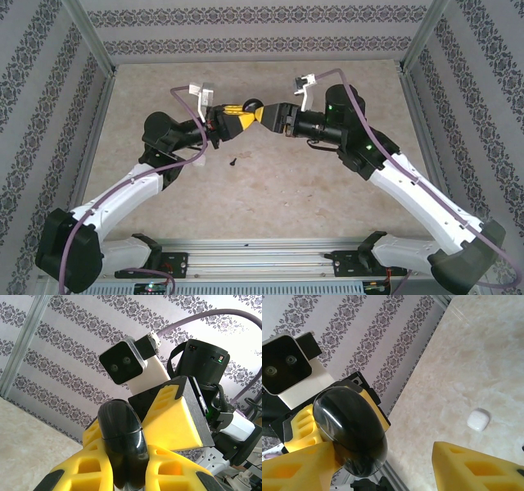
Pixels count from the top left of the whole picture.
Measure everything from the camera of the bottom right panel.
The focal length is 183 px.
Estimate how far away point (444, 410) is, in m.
0.536
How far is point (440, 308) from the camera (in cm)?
84.4
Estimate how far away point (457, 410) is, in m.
0.499
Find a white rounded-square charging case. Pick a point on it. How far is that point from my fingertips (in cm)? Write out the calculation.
Where the fingertips would meet: at (383, 450), depth ≈ 9.3 cm
White rounded-square charging case: at (478, 419), depth ≈ 42.0 cm
Forward = object depth - fingertip depth = 42.0 - 9.3 = 32.7 cm
Right of the fingertips ≈ 22.2 cm
Down from the fingertips ≈ 5.3 cm
Straight-line distance = √(forward² + right² + down²) = √(32.7² + 22.2² + 5.3²) = 39.9 cm
